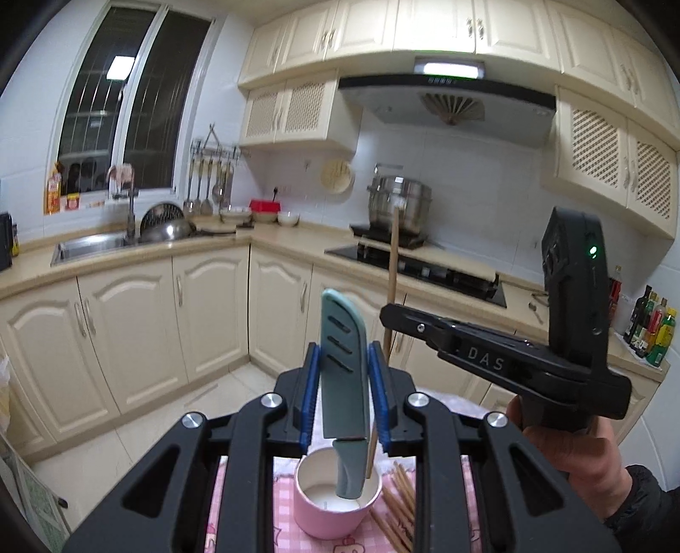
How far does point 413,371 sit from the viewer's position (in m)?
0.929

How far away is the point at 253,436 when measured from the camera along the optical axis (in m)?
0.061

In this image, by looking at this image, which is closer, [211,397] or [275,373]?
[211,397]

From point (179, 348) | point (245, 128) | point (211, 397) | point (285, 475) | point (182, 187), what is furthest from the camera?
point (245, 128)

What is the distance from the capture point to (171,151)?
4.019 feet

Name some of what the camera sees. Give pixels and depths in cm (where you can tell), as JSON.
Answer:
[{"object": "teal sheathed knife", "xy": [342, 340], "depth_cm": 11.3}, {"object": "wooden chopstick", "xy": [394, 259]}, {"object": "sink", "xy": [93, 244]}, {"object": "pink cup", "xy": [327, 519]}, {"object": "steel pot", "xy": [395, 200]}, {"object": "hob", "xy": [425, 265], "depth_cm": 95.6}]

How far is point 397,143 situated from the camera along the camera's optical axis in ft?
4.330

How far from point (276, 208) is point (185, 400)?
4.481ft

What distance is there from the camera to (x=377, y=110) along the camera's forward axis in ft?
3.765

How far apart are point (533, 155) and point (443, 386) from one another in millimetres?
1193

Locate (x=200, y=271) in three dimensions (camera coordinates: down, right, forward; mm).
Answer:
(-58, -634, 1044)

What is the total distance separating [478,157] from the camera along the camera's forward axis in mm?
1112

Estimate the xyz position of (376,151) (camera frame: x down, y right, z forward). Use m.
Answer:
(-0.786, 0.201, 1.394)

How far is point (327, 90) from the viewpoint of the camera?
111.7cm

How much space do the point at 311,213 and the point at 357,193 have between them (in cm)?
37.2

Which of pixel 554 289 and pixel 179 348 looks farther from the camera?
pixel 179 348

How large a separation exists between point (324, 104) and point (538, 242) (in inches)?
51.79

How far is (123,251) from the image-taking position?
2.423 ft
